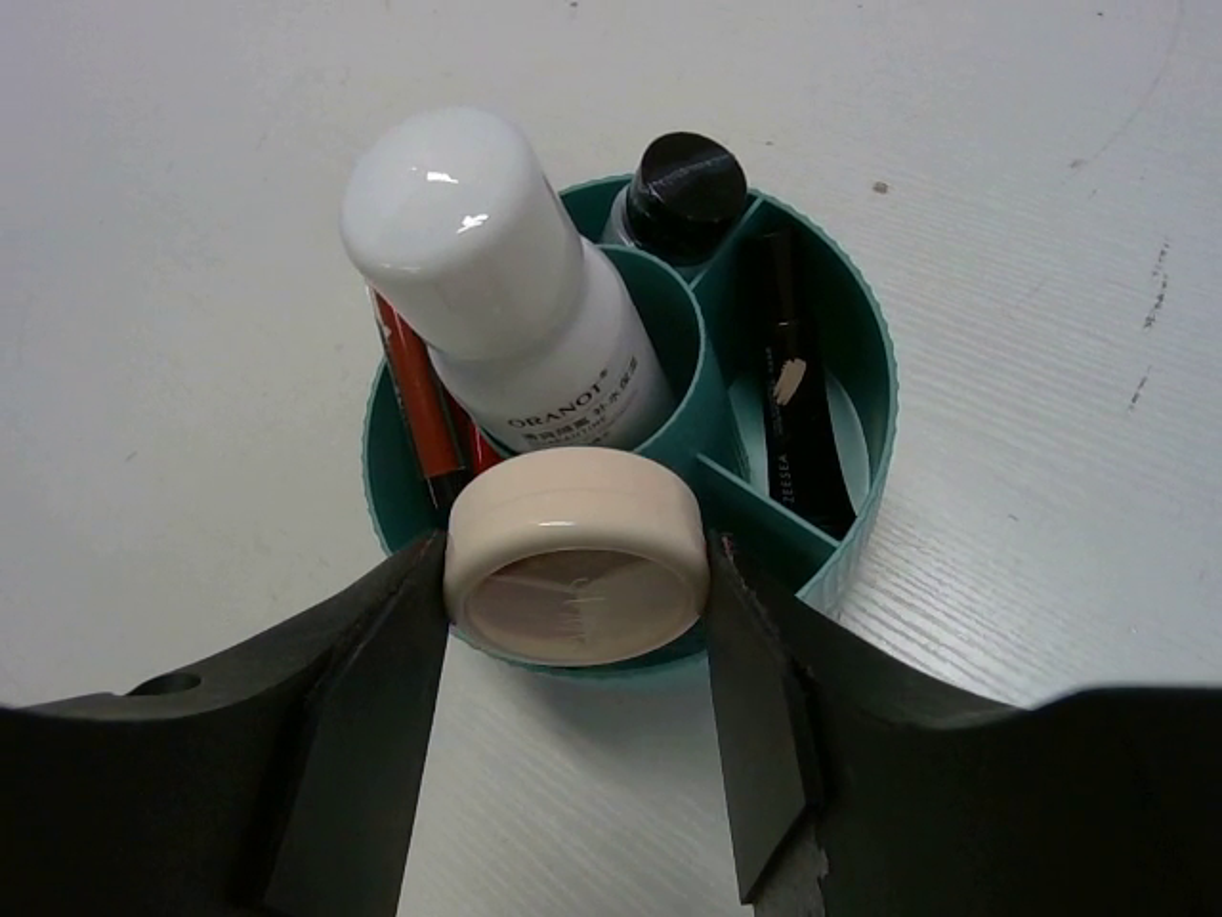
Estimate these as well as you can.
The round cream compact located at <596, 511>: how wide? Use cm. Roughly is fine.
4

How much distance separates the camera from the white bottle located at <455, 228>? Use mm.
118

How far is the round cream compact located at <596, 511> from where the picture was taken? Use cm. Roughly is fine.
12

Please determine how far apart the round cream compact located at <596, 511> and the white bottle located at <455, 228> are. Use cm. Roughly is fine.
5

